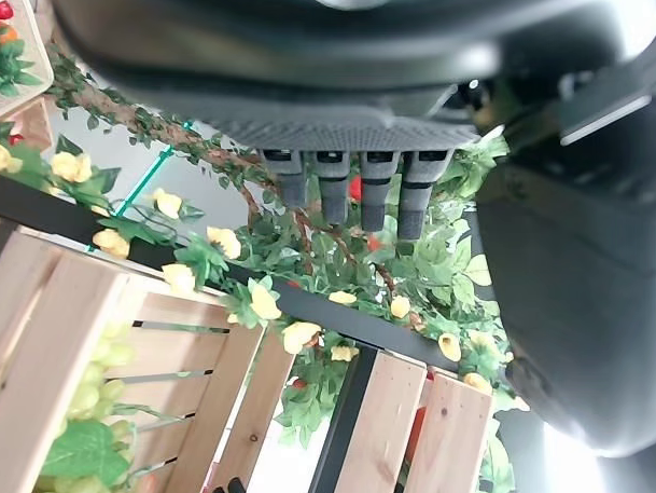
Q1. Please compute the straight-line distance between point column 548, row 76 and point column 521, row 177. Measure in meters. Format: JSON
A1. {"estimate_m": 0.022}

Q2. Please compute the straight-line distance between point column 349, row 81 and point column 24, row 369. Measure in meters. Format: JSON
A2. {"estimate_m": 0.301}

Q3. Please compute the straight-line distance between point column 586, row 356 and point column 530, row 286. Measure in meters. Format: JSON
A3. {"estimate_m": 0.022}

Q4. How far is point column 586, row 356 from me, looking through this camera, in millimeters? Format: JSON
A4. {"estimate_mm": 78}

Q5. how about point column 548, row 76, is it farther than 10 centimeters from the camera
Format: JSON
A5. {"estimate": false}

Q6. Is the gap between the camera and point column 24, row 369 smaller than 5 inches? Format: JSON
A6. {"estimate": false}

